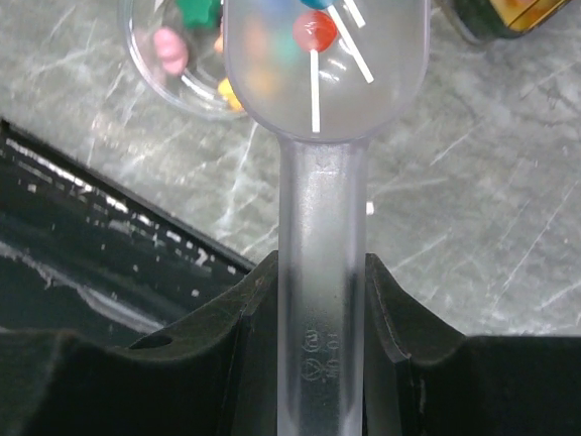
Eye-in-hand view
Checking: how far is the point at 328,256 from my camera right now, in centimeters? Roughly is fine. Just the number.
12

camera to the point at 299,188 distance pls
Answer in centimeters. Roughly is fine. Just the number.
12

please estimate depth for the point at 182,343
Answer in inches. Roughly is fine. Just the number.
3

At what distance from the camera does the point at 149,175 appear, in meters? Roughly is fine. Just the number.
0.28

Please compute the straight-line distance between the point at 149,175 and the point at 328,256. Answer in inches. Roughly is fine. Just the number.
8

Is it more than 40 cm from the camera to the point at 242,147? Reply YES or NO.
NO

